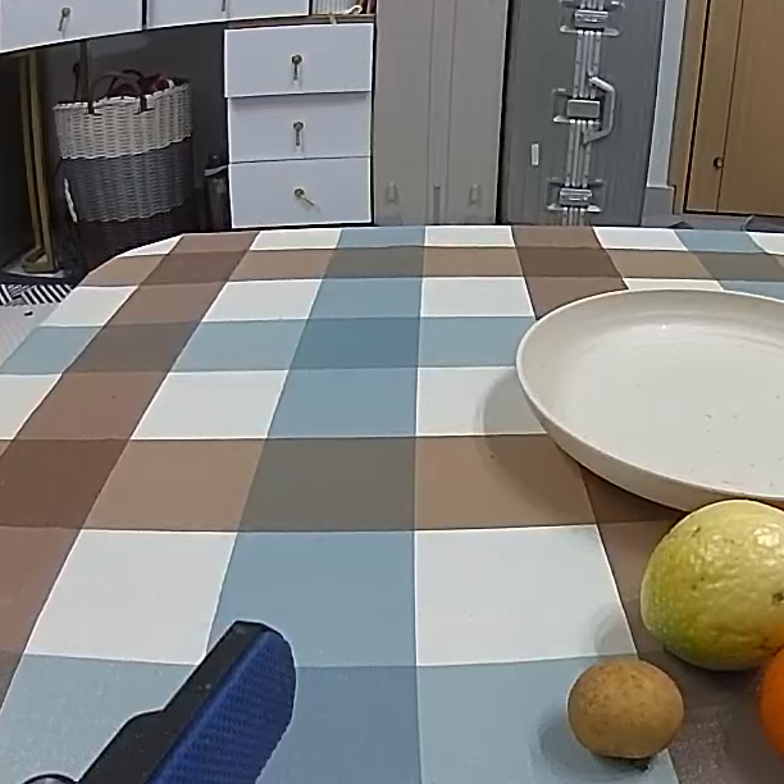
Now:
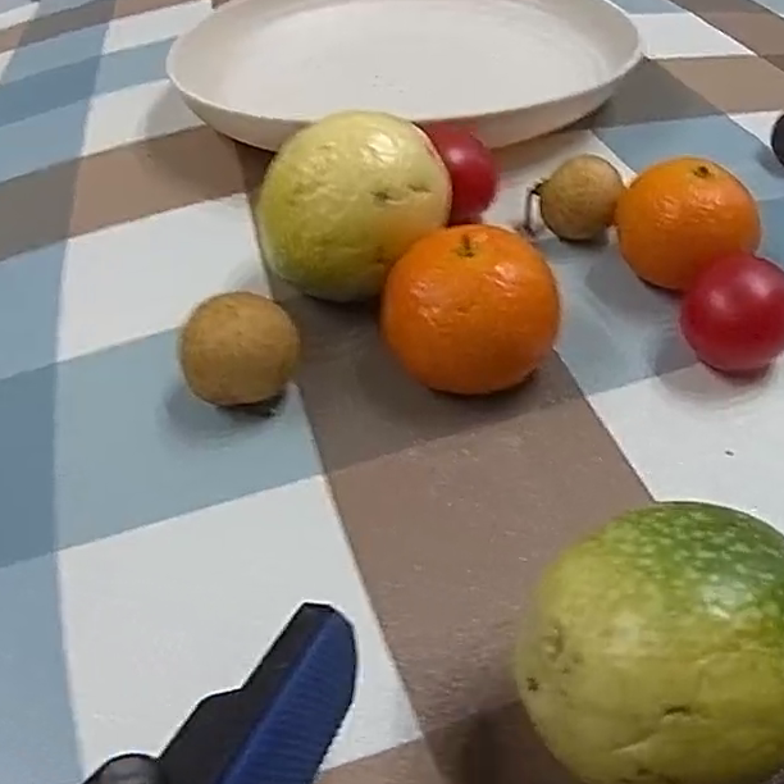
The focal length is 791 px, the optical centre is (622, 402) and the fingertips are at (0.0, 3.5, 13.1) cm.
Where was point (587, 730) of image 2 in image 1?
out of view
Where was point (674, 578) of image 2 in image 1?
out of view
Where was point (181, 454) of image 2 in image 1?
out of view
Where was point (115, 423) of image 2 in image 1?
[483, 743]
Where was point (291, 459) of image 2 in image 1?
out of view
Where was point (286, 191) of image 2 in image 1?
[688, 575]
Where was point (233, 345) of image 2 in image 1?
[636, 714]
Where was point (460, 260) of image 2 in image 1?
out of view
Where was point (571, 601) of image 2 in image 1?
out of view
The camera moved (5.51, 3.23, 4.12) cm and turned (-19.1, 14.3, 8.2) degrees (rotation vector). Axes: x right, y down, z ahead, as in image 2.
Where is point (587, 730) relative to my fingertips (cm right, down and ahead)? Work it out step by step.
Match in image 1: out of view, so can't triangulate
Depth by eye ~ 12.0 cm
Right of the camera ~ -0.6 cm
Down from the camera ~ 5.3 cm
Offset = (right, down, depth) - fingertips = (-0.6, 5.3, 12.0) - (0.0, 3.5, 13.1) = (-0.6, 1.8, -1.1) cm
Would the fingertips close on that exact spot? maybe
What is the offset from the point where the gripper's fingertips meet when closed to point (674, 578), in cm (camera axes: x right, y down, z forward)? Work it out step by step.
Match in image 1: out of view, so can't triangulate
Depth by eye ~ 12.4 cm
Right of the camera = (x - centre x) * depth / focal length = (674 - 622) * 12.4 / 791 = 0.8 cm
Down from the camera = (y - centre y) * depth / focal length = (578 - 402) * 12.4 / 791 = 2.8 cm
Offset = (right, down, depth) - fingertips = (0.8, 2.8, 12.4) - (0.0, 3.5, 13.1) = (0.8, -0.7, -0.7) cm
Would the fingertips close on that exact spot? yes
